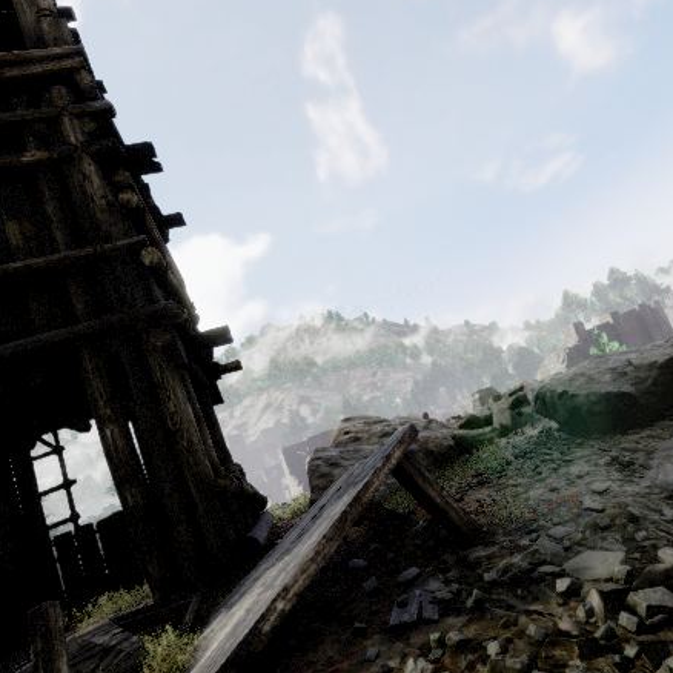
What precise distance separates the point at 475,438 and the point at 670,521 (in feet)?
17.8

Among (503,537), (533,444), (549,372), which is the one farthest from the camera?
(549,372)

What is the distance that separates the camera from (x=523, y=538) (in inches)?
118

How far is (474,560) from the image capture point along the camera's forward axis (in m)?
2.76

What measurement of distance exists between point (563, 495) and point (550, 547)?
2.43 feet

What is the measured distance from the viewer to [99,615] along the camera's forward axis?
18.7 feet

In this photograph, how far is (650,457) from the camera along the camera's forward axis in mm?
4004

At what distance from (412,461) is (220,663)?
162 cm

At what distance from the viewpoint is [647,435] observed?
451 centimetres

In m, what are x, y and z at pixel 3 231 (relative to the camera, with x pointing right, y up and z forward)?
(-3.64, 1.13, 5.97)

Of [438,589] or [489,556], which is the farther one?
[489,556]

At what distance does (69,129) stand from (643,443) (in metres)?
7.19

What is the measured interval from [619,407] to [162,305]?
17.0ft

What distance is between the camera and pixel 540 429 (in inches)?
297

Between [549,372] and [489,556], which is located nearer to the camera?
[489,556]

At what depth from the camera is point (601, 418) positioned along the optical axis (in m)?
5.14

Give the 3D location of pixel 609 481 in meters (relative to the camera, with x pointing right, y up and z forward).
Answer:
(2.04, -1.09, 3.41)

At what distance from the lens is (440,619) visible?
2.32m

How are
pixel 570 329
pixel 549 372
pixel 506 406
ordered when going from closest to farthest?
pixel 506 406
pixel 570 329
pixel 549 372

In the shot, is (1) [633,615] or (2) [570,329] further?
(2) [570,329]

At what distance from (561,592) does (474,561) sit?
2.10 feet

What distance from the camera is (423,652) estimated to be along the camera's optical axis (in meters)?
2.07

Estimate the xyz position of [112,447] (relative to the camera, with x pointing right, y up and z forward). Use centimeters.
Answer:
(-223, -116, 524)
